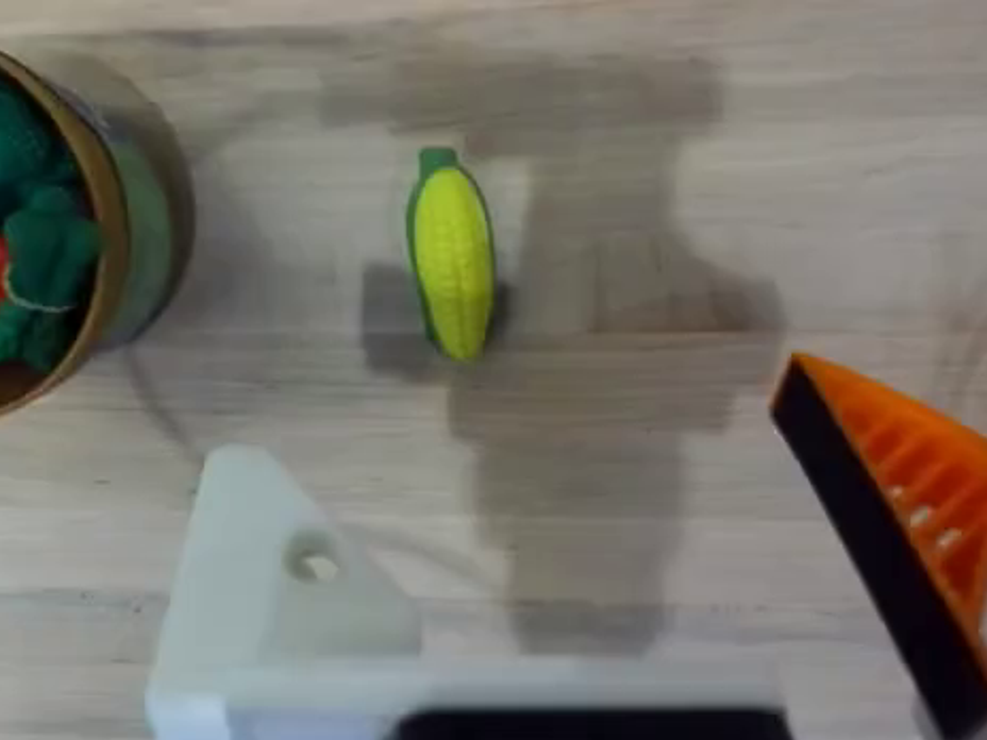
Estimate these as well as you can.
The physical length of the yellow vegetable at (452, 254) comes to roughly 9.3 centimeters.
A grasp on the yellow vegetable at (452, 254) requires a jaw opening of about 3.7 centimeters.
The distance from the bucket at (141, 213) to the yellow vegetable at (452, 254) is 12.9 centimeters.
